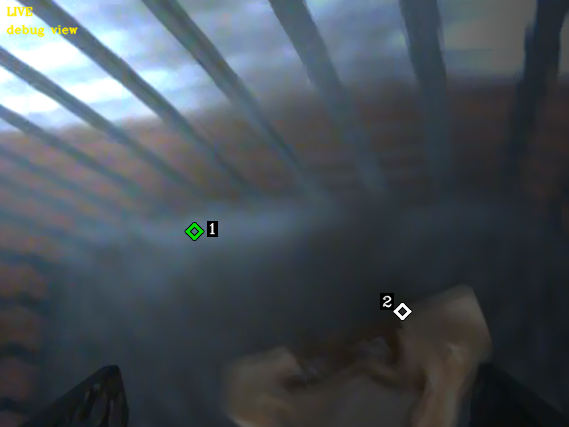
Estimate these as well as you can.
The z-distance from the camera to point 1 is 0.325 m.
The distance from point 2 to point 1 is 0.148 m.
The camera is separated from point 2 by 0.268 m.
